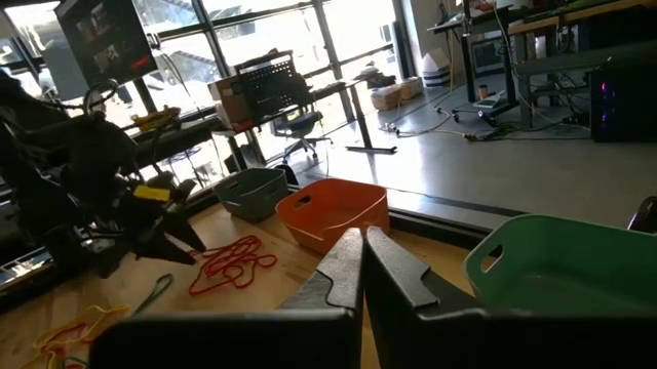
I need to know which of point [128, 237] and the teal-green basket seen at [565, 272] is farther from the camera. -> Point [128, 237]
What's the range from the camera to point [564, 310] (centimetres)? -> 25.4 centimetres
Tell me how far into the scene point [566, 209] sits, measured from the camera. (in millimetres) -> 1736 millimetres
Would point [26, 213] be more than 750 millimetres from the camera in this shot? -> No
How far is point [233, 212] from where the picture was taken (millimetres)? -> 642 millimetres
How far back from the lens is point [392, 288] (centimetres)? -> 6.9 centimetres
